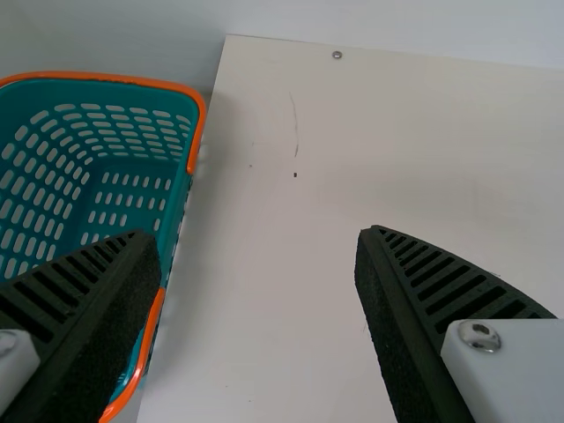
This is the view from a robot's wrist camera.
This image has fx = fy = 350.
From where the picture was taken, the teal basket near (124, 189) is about 21 inches away.
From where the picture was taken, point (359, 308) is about 14 inches away.
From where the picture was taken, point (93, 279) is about 4 inches away.
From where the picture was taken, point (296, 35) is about 19 inches away.
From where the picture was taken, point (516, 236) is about 16 inches away.
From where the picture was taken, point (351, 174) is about 17 inches away.
